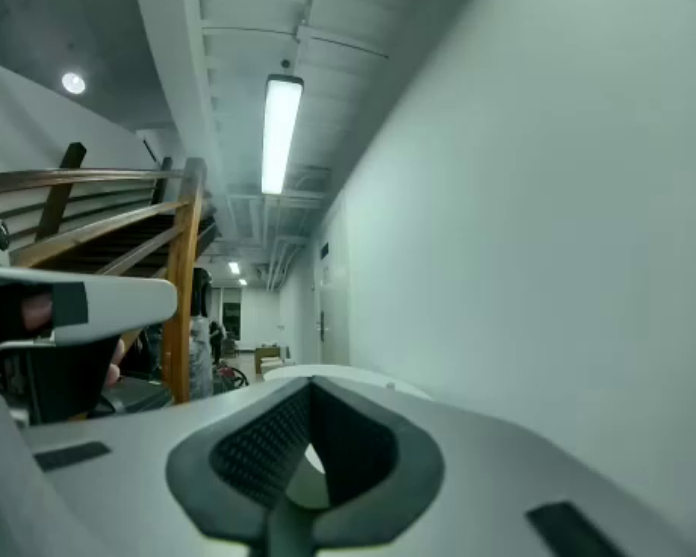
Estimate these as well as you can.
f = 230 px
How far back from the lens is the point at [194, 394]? 147.5 centimetres
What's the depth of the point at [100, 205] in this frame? 155.3 centimetres
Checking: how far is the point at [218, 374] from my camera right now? 219.5 centimetres
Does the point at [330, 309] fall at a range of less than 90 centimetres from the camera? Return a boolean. False
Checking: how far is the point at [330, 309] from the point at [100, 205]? 278.3 centimetres
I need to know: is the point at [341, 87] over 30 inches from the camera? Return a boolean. True
